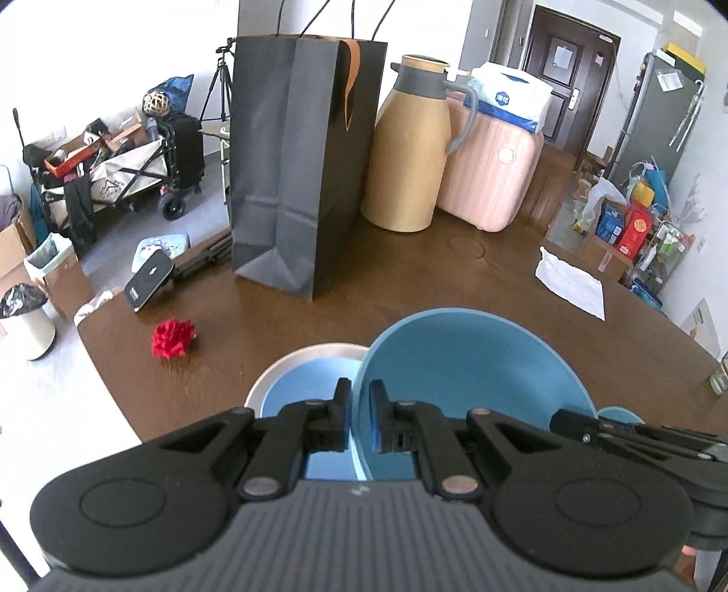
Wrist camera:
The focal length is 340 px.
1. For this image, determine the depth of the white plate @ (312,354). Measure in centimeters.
~38.0 cm.
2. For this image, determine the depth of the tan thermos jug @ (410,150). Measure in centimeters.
~52.4 cm.
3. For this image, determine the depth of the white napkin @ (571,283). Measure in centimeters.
~59.5 cm.
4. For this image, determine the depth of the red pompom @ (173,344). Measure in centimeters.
~36.0 cm.
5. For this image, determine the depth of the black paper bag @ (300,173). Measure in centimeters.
~35.0 cm.
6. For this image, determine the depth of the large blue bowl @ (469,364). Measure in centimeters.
~20.8 cm.
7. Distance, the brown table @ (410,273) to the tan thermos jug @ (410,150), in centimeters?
~20.8 cm.
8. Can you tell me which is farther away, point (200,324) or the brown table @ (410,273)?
The brown table @ (410,273).
